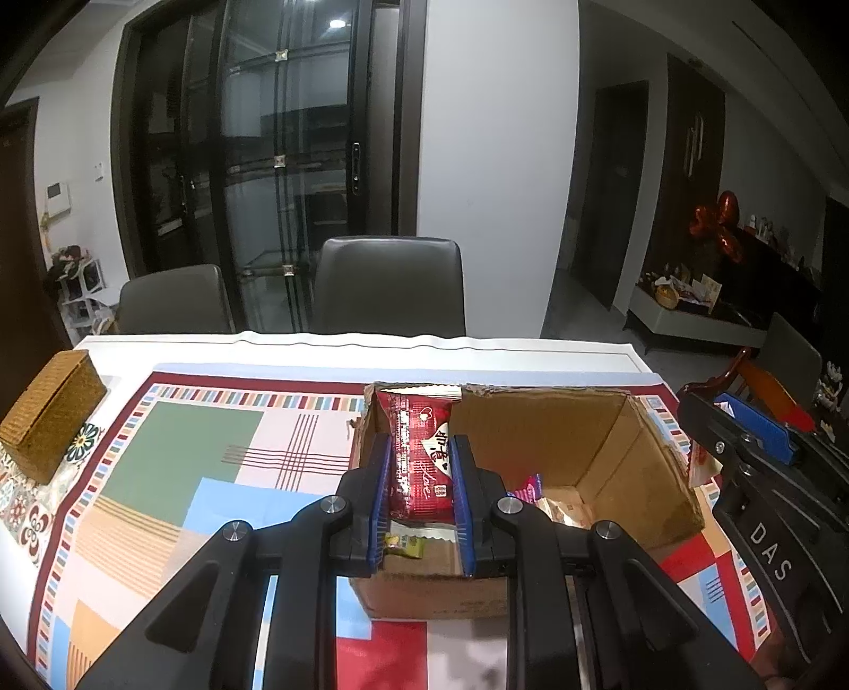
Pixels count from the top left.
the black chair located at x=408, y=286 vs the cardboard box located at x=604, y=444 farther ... the black chair
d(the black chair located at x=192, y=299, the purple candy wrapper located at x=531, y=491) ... 78.1 cm
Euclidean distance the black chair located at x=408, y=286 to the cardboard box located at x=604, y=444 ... 62.2 cm
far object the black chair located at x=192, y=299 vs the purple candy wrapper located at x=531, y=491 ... the black chair
